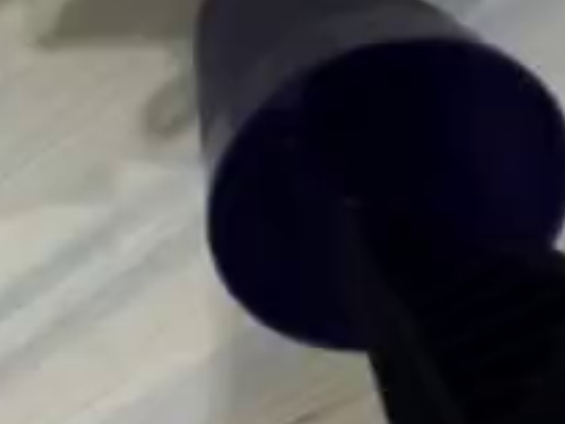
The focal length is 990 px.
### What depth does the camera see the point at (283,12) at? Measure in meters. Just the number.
0.222

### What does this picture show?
A blurry close-up shows a dark, round, open container like a cup above a pale streaked surface, with a black gripper part at the lower right.

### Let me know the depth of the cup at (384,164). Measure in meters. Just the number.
0.273

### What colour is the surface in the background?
The surface is a pale beige or off-white with greyish streaks.

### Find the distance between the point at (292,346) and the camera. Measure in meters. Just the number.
0.362

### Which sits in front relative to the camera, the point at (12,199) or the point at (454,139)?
point at (454,139)

